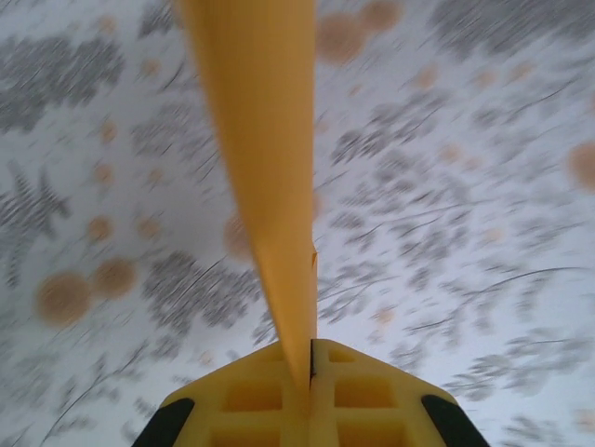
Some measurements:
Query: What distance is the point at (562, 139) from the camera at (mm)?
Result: The camera is 272 millimetres from the point at (562, 139).
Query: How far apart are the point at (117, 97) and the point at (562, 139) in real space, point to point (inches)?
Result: Estimated: 13.8 inches.
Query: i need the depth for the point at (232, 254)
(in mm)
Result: 266 millimetres, roughly.
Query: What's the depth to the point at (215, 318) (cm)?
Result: Close to 25.9 centimetres.
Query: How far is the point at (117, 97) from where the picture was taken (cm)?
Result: Close to 29.1 centimetres.
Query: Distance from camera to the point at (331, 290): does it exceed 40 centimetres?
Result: No
